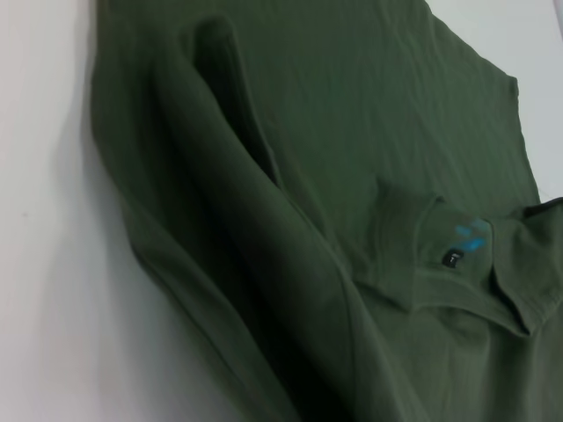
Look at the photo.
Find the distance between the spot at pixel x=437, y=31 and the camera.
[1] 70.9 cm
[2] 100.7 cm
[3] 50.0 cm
[3]
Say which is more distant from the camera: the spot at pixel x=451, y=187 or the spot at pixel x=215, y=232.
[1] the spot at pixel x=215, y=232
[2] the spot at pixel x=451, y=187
[2]
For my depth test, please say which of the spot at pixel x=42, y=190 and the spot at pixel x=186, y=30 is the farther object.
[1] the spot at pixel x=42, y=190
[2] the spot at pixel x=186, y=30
[2]
